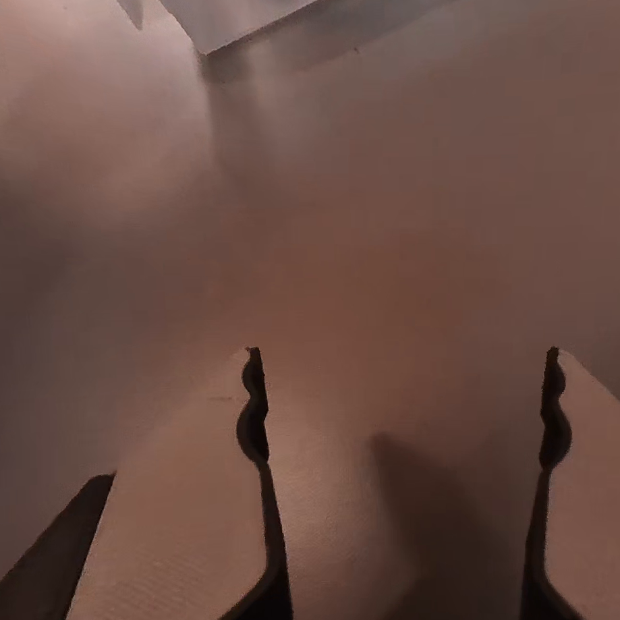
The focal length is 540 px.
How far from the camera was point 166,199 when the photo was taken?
0.924ft

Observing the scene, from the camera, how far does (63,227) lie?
0.994 ft

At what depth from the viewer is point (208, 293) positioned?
0.780 ft

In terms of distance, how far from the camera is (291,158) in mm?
261

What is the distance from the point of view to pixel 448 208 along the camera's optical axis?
0.209 meters

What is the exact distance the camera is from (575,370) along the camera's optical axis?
0.111m

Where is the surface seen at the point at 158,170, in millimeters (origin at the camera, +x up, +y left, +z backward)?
(62, 69, -296)

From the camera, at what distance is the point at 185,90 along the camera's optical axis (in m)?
0.324

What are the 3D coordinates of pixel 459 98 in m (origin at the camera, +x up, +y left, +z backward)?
(0.085, -0.065, -0.238)

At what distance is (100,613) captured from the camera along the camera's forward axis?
0.068m

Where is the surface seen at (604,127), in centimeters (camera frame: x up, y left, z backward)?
(6.5, -11.0, -19.8)

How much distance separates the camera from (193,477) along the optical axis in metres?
0.091
